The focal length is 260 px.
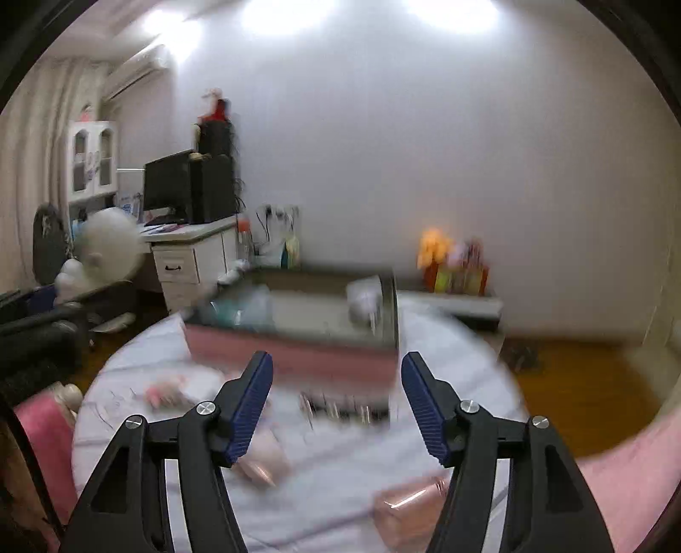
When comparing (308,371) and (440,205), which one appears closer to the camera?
(308,371)

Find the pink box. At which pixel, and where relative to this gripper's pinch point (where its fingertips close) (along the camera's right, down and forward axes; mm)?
(298, 353), offset (-41, 31, 149)

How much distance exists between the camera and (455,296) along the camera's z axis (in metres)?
1.189

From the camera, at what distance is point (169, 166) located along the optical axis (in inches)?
50.98

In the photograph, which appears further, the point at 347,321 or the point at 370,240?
the point at 370,240

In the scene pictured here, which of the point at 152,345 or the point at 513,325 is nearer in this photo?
the point at 152,345

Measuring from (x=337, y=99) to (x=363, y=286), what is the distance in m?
1.277

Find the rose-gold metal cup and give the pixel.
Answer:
(409, 504)

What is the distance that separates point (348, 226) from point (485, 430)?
141.6 centimetres

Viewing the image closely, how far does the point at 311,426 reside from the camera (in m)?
0.224

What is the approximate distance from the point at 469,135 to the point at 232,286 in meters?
1.390

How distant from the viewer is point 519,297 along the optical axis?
4.483 ft

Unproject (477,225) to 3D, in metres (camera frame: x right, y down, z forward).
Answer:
(0.788, -0.367, 1.271)

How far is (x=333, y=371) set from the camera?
0.913ft

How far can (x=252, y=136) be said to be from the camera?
1300 millimetres

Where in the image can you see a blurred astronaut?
[107,251]

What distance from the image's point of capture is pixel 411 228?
4.446 ft

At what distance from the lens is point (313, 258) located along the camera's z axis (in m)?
1.529

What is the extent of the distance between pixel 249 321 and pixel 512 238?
4.963ft

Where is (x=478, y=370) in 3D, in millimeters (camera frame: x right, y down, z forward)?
(178, 99, 282)
